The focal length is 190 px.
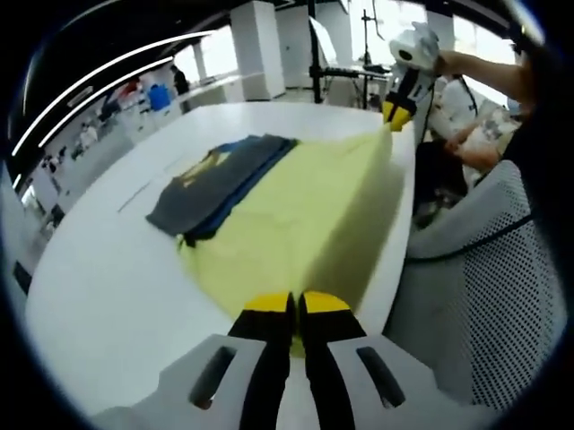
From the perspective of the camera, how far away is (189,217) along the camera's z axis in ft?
0.854

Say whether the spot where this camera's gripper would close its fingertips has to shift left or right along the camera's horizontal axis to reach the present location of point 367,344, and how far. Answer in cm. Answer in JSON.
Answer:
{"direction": "right", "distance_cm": 2.9}

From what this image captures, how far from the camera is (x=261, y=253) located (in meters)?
0.216

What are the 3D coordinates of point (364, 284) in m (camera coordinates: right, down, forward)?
(0.076, 0.081, 0.187)

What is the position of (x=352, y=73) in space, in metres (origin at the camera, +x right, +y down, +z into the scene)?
(0.232, -0.548, 0.589)

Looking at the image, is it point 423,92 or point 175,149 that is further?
point 175,149

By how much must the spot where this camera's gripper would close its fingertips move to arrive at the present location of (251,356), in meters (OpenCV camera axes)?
(-0.012, 0.000, -0.075)

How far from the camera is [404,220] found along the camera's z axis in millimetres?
242

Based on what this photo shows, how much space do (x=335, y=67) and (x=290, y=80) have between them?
15.043 feet

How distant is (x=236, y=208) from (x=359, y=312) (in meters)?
0.214

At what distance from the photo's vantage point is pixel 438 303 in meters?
0.132

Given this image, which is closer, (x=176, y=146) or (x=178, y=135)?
(x=176, y=146)

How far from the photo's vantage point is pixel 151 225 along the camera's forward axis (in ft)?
0.916

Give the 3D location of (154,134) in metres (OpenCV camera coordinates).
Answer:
(-0.741, -0.400, 0.749)

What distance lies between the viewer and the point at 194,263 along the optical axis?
0.214 metres

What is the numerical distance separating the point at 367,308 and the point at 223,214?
223 millimetres

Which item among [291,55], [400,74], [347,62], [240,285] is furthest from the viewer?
[291,55]

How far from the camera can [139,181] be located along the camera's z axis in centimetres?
40.9

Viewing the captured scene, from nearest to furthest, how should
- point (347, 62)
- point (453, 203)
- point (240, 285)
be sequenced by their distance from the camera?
point (240, 285), point (453, 203), point (347, 62)

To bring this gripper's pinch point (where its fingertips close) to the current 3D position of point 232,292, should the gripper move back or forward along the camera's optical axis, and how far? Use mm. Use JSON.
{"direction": "forward", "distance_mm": 64}

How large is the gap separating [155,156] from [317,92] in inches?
29.91

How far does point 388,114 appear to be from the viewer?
26.1 cm

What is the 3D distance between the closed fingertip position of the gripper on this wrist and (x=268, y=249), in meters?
0.099

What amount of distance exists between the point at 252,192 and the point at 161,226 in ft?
0.565

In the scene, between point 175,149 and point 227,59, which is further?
point 227,59

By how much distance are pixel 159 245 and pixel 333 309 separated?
0.936 feet

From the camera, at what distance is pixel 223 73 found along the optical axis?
412.9 cm
